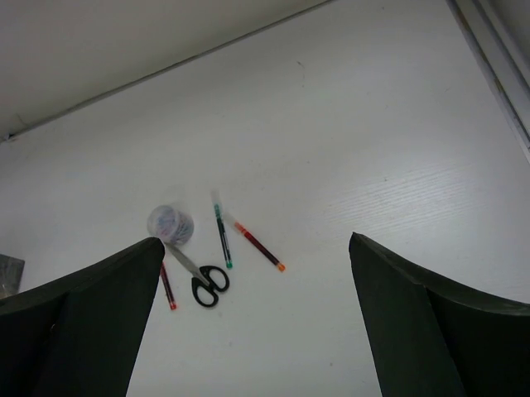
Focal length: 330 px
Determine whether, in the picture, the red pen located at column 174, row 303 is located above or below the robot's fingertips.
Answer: below
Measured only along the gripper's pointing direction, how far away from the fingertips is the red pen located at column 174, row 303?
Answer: around 13.3 cm
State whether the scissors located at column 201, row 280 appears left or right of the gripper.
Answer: left
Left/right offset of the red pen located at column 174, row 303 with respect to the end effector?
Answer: 14.5 cm to the left
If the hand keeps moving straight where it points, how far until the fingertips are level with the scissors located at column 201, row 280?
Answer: around 15.8 cm
